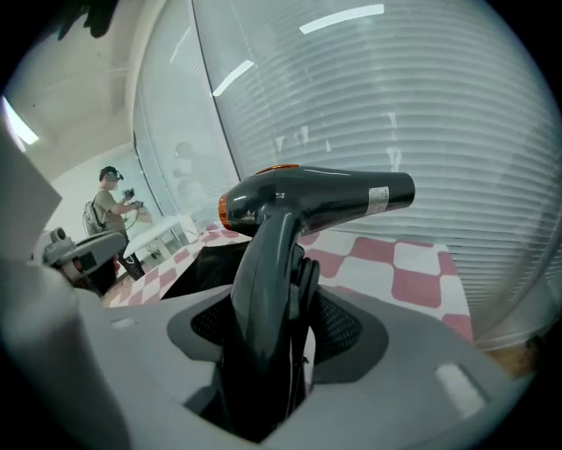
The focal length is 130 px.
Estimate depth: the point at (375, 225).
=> roughly 26.8 centimeters
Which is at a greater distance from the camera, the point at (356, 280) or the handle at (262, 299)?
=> the point at (356, 280)
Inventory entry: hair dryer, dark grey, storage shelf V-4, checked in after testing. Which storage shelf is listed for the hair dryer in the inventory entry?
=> Shelf V-4
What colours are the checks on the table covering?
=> Pink and white
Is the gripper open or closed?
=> The gripper is closed around the handle of the hair dryer.
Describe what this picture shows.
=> A dark hair dryer is held upright in front of a gripper, with a checked table, window blinds and a person wearing a cap and backpack in the background.
